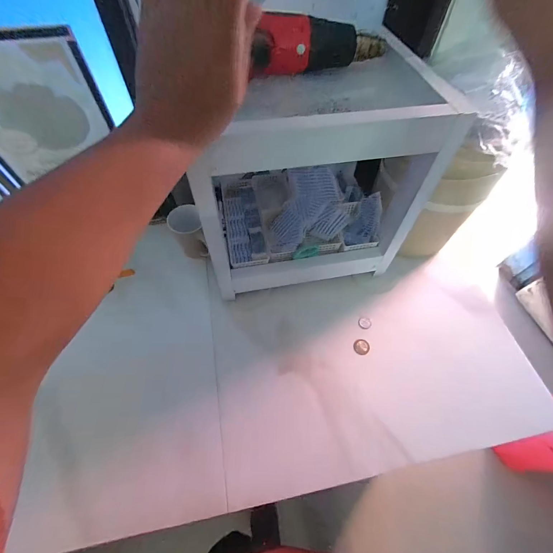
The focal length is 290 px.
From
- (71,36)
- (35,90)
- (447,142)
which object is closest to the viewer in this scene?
(447,142)

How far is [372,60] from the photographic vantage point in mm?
444

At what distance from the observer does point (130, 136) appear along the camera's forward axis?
0.224 m

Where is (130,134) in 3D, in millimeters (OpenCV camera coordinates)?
(-114, -111, 224)

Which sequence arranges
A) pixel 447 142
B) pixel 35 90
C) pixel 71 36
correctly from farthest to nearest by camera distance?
pixel 35 90
pixel 71 36
pixel 447 142

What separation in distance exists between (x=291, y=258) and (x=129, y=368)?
1.217 ft

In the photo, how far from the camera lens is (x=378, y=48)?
1.437ft

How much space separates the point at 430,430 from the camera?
0.459 metres

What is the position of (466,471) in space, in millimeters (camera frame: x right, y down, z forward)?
(348, 359, 530)

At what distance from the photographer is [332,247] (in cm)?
57.3

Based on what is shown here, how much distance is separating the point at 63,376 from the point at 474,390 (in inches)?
25.62

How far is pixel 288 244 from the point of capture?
57.2cm

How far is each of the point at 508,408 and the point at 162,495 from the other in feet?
1.844

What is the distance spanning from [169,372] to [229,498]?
254 mm

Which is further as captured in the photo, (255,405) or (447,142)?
(255,405)

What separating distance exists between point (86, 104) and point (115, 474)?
0.631 m

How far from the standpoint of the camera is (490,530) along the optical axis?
480 mm

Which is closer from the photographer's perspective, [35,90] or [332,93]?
[332,93]

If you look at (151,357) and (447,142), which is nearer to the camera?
(447,142)

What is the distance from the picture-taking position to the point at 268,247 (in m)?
0.569

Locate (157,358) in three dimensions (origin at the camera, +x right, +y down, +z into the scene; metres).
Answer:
(-0.240, 0.165, 0.579)

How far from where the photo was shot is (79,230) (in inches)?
7.61

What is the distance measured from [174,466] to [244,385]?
0.197 metres
